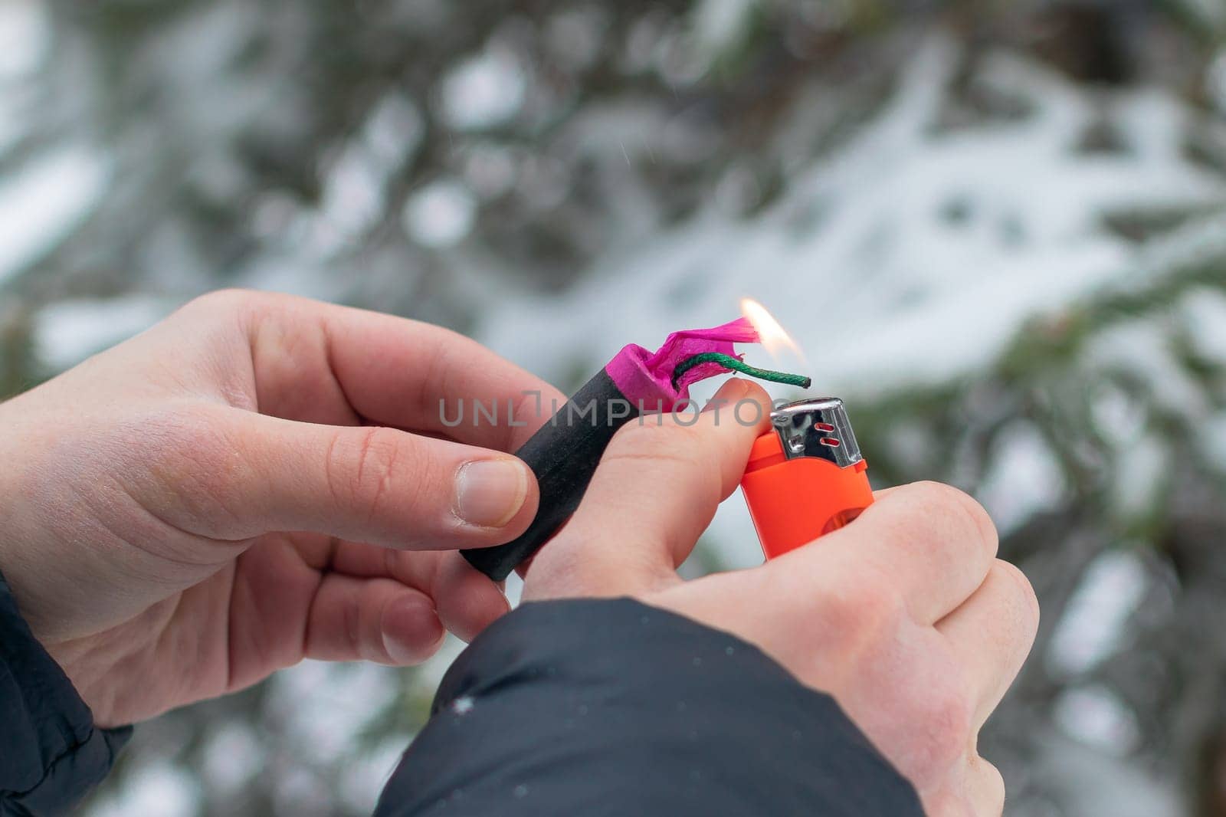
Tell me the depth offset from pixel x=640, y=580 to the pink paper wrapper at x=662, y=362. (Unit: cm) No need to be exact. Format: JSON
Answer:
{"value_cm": 4}
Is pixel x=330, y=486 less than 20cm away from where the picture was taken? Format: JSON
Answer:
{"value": false}
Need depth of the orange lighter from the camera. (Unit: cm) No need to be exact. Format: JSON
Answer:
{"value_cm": 23}
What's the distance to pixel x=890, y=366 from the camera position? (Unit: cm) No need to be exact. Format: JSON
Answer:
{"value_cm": 34}
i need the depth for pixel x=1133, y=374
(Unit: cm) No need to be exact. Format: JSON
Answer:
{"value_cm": 34}
